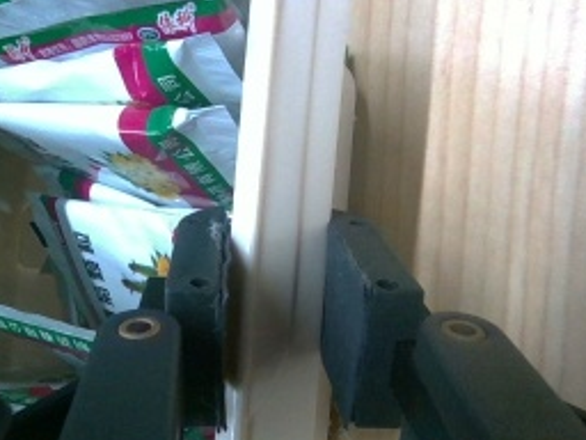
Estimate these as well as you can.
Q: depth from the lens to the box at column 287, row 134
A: 9.0 cm.
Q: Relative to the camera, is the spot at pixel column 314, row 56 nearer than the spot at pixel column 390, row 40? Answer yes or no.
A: Yes.
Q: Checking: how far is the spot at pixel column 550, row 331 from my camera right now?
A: 10.9 cm.
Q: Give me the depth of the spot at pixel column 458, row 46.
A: 13.3 cm.
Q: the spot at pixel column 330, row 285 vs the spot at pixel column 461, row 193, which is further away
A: The spot at pixel column 461, row 193.
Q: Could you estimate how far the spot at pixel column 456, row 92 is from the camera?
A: 13.2 cm.
